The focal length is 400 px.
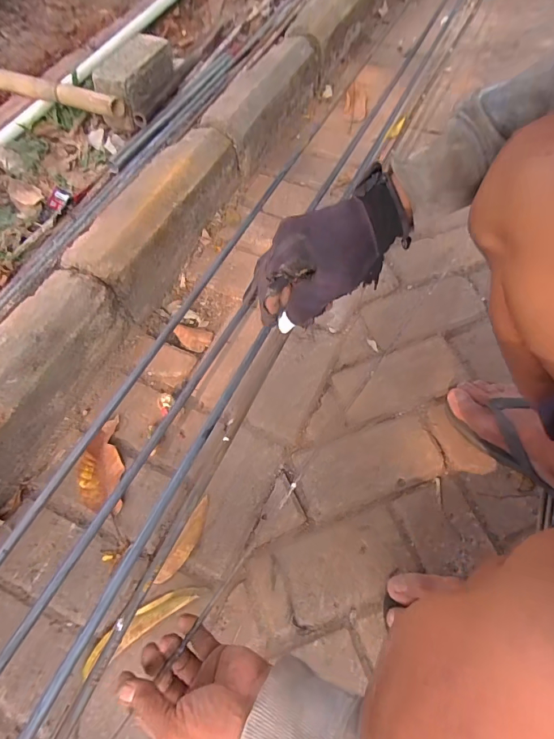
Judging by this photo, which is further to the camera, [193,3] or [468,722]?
[193,3]

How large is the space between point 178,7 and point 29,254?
866 mm

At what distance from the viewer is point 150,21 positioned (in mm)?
1026

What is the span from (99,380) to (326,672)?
0.505 meters

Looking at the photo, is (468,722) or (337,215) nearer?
(468,722)

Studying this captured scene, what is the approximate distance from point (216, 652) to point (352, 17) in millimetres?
1323

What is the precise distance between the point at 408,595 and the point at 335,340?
37.3cm

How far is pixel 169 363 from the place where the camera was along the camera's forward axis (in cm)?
65.0

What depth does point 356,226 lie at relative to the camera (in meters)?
0.330

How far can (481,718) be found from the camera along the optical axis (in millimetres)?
109

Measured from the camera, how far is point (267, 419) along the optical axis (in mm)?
612

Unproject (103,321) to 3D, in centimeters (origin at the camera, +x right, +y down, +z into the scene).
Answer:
(-26.4, -7.3, 61.4)

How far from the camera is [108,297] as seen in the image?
2.002 feet

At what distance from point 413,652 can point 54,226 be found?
0.808 m

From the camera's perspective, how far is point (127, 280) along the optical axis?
0.638m

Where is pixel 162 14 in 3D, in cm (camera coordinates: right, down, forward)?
(-29.7, -91.8, 104.2)

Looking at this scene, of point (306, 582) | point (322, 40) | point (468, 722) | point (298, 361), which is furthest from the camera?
point (322, 40)

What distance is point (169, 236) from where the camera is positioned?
27.21 inches

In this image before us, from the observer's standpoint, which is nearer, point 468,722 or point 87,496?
point 468,722

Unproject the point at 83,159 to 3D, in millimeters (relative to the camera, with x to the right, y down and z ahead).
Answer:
(-380, -412, 791)

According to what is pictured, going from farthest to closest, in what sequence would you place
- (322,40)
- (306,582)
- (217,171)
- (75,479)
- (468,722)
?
(322,40)
(217,171)
(75,479)
(306,582)
(468,722)

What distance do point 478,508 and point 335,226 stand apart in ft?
1.386

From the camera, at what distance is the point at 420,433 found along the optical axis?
1.926 feet
